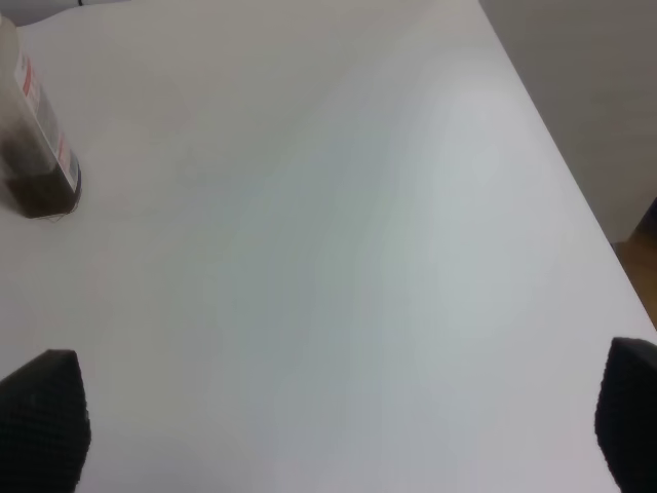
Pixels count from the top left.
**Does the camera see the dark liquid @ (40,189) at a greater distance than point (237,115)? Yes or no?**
No

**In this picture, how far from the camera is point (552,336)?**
39.0 centimeters

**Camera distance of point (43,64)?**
55.0 centimeters

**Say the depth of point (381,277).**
41.6 centimeters

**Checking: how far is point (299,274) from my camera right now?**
41.7 centimeters

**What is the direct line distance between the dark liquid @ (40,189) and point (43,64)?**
17.8 centimeters

